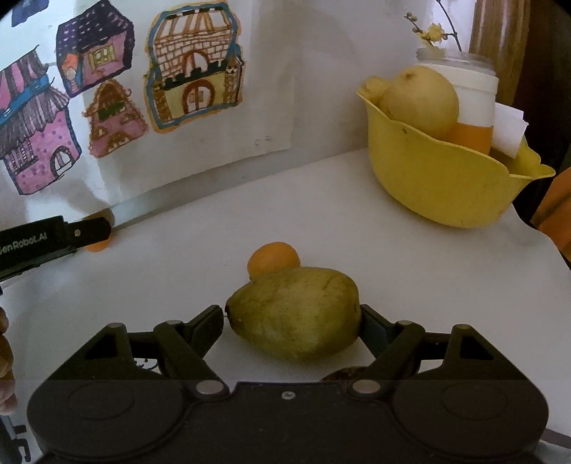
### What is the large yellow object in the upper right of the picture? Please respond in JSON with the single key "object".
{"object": "bowl"}

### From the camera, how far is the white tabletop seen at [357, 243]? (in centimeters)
21.7

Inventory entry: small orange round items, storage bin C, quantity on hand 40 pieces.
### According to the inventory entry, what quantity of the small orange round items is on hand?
The inventory entry lists 40 pieces on hand.

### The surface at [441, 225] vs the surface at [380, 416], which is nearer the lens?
surface at [380, 416]

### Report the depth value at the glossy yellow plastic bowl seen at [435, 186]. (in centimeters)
19.0

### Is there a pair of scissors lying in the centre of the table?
No, there is no pair of scissors in the centre of the table.

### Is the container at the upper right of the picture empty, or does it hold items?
It holds items.

